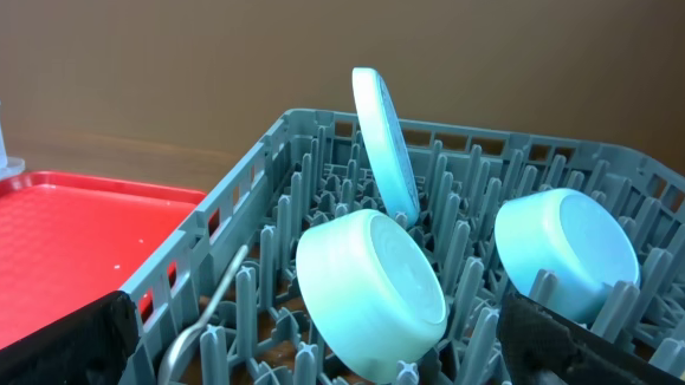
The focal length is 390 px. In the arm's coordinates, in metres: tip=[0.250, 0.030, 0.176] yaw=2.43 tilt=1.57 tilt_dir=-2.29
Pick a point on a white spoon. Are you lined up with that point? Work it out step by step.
White spoon: pixel (208, 307)
Going straight down, the gripper lands: below the image
Gap right in the image ~ -0.077 m
Gap up in the image ~ 0.165 m
Image right, in the arm's axes = (cos(yaw), sin(yaw)) = (cos(2.43), sin(2.43)) = (-0.757, 0.653)
Image up, in the arm's axes = (-sin(yaw), cos(yaw)) = (-0.653, -0.757)
Move = gap right * image right + gap up * image up = -0.077 * (-0.757, 0.653) + 0.165 * (-0.653, -0.757) = (-0.049, -0.175) m
Target = tip + move = (0.250, 0.030) + (-0.049, -0.175) = (0.201, -0.145) m
Length of the move = sqrt((-0.049)**2 + (-0.175)**2) = 0.182 m
Lined up (within 0.02 m)? 0.182 >= 0.02, so no
